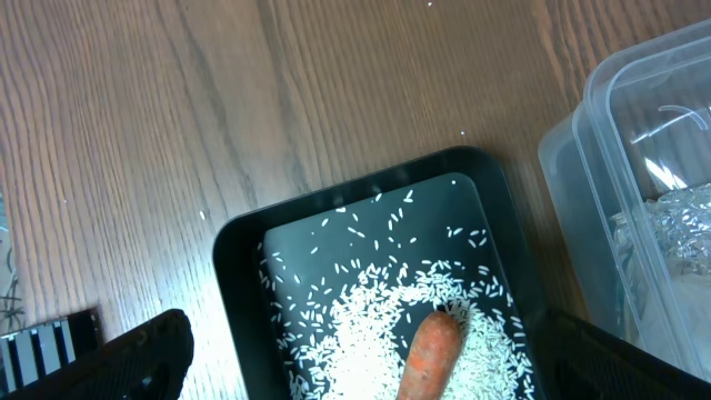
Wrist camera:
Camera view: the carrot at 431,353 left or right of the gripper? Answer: Right
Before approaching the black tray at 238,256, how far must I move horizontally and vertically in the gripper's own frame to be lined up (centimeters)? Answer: Left: 8.3 cm, down: 7.3 cm
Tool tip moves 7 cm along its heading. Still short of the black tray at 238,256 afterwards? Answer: Yes
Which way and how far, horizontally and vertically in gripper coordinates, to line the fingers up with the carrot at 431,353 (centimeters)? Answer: Right: 4.6 cm, down: 10.9 cm
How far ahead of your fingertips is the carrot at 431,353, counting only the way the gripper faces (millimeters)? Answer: About 86 mm
